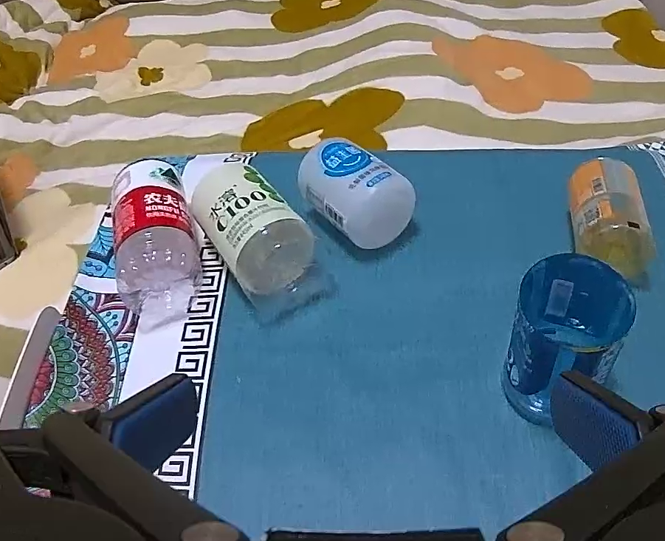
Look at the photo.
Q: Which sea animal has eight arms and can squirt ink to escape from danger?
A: An octopus
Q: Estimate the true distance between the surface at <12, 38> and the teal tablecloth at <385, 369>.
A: around 1339 mm
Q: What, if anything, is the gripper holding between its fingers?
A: Nothing
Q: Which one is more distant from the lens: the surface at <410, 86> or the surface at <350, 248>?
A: the surface at <410, 86>
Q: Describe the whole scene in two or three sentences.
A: Several plastic bottles and a clear blue cup sit on a teal cloth with a patterned border. Behind it is fabric with green and white stripes and large flowers in orange, cream and mustard. Dark gripper fingers with blue pads reach in from the bottom corners.
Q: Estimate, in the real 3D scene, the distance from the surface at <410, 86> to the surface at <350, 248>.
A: around 506 mm
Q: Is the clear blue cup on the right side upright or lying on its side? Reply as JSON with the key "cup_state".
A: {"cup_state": "upright"}
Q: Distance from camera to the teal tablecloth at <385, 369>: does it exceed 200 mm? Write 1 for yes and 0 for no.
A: 1
